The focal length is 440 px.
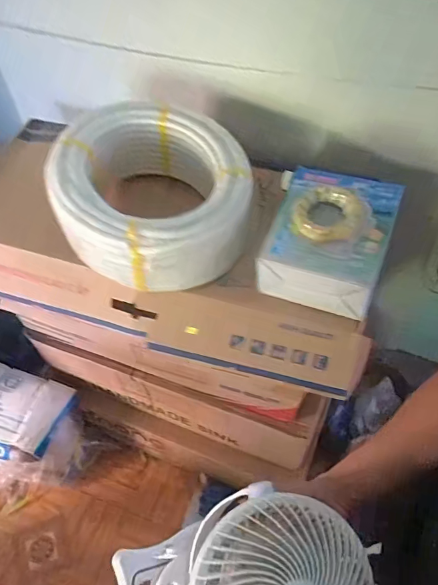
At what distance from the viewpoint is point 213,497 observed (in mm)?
1356

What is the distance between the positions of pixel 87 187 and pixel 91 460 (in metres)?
0.99

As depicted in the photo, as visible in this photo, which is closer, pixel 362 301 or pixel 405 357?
pixel 362 301

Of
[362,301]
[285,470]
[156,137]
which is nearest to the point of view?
[362,301]

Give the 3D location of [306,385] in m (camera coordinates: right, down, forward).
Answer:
(0.173, 0.185, 0.838)

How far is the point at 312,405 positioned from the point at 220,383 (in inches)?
9.20

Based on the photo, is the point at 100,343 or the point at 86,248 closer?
the point at 86,248

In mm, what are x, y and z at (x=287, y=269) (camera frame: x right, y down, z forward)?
(129, -40, 829)

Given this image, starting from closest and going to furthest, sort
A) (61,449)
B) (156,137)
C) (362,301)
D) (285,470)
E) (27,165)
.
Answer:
(362,301) < (156,137) < (27,165) < (285,470) < (61,449)

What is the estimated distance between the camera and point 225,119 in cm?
120.9

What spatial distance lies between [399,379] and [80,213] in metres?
1.19

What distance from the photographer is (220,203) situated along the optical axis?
84.9 centimetres

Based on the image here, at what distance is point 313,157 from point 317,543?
1.06 meters

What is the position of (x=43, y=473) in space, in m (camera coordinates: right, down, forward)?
(-0.580, 0.599, 1.396)

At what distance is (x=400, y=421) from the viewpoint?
487 millimetres

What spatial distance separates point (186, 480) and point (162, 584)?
1082mm

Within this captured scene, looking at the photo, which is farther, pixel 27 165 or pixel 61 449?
pixel 61 449

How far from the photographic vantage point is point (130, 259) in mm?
805

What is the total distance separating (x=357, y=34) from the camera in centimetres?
89.0

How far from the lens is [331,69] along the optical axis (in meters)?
0.95

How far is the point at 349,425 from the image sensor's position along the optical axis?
57.29 inches

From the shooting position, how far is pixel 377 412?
1461mm

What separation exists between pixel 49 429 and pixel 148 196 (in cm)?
71.9
